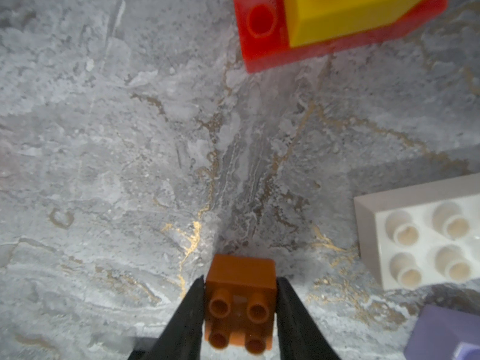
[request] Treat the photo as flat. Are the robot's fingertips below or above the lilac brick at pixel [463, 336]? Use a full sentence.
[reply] The robot's fingertips appear above the lilac brick at pixel [463, 336] in the photo.
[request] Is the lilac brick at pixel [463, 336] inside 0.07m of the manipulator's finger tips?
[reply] No.
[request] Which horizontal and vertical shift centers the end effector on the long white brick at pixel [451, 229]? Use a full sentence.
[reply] The planar move that aligns the end effector with the long white brick at pixel [451, 229] is 0.075m right and 0.039m up.
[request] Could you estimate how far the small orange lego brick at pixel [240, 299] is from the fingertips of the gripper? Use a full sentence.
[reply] The gap between the jaw tips and the small orange lego brick at pixel [240, 299] is about 0.008m.
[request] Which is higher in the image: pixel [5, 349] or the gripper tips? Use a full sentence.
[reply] In the image, the gripper tips appear higher than pixel [5, 349].
